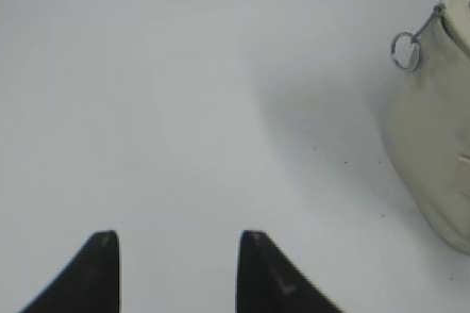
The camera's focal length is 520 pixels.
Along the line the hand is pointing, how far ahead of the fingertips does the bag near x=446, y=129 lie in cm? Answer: Around 24.4 cm
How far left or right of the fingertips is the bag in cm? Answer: 19.2 cm to the right
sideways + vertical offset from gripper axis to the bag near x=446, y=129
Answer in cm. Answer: 19.2 cm to the right and 6.1 cm down
